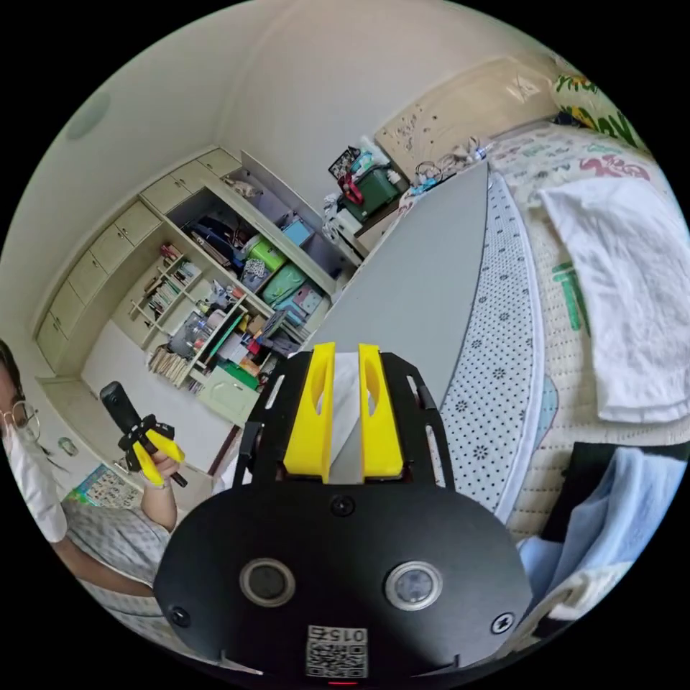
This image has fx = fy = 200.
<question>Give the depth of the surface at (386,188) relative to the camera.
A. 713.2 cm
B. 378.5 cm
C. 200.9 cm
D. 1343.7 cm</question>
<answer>C</answer>
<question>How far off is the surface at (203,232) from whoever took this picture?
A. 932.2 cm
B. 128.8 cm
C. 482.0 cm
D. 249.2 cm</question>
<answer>D</answer>
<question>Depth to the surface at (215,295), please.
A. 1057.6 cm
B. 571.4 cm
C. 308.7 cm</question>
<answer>C</answer>
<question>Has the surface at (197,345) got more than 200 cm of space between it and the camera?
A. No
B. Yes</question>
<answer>B</answer>
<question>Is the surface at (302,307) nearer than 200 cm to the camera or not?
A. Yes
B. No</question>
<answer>B</answer>
